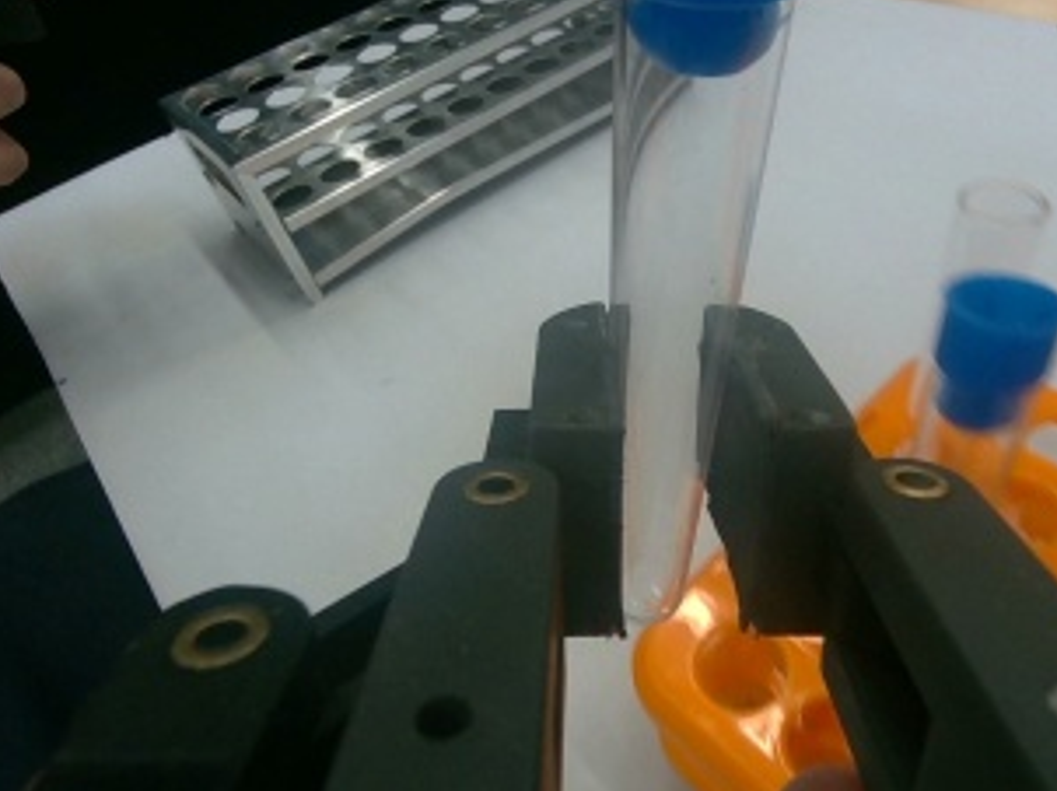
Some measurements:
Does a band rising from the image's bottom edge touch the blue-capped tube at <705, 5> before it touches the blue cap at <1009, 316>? no
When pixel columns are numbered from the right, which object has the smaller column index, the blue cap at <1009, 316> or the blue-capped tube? the blue cap
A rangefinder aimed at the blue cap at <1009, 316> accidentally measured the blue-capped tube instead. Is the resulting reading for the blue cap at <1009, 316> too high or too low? too low
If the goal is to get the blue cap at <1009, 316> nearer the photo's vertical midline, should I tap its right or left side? right
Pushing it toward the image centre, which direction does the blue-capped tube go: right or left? left
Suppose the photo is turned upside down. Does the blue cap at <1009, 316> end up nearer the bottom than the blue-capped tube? no
